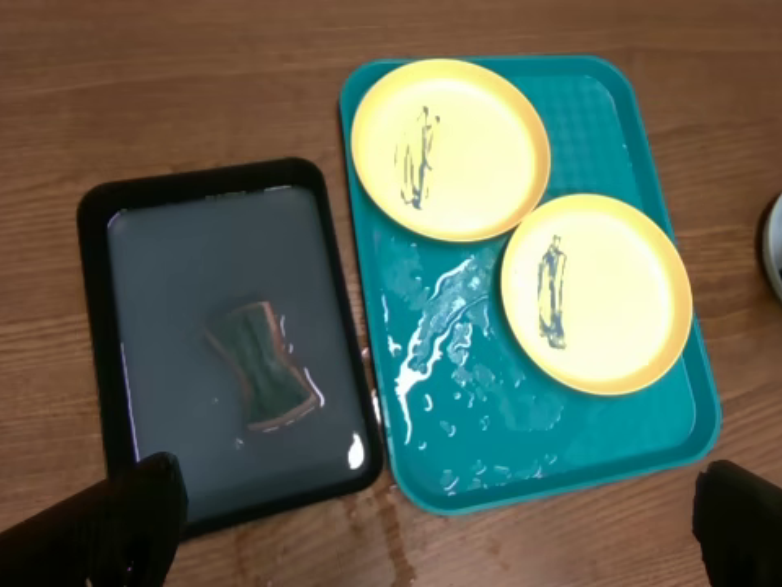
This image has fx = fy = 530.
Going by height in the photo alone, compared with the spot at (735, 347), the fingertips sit lower.
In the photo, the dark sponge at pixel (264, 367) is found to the left of the gripper.
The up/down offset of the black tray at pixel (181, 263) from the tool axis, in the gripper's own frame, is 0.095 m down.
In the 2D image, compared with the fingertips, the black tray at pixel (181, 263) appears higher.
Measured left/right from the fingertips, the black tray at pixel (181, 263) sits 0.215 m to the left.
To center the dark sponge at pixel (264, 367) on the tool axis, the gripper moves 0.143 m to the left and 0.167 m down.
